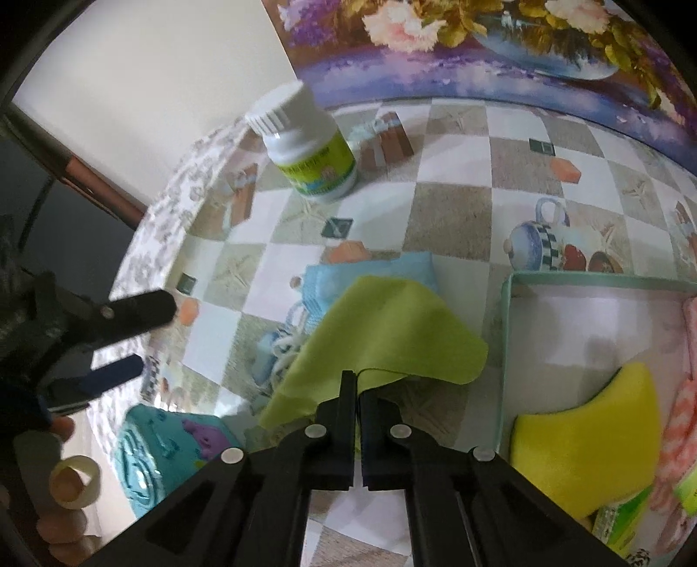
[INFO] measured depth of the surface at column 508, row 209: 16.5 centimetres.
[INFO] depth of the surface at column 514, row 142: 17.8 centimetres.
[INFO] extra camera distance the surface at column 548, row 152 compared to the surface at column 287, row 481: 10.6 centimetres.
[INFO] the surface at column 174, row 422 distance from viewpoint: 13.7 centimetres.
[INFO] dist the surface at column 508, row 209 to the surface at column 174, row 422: 27.9 centimetres.
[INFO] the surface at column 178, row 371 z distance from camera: 22.8 centimetres.
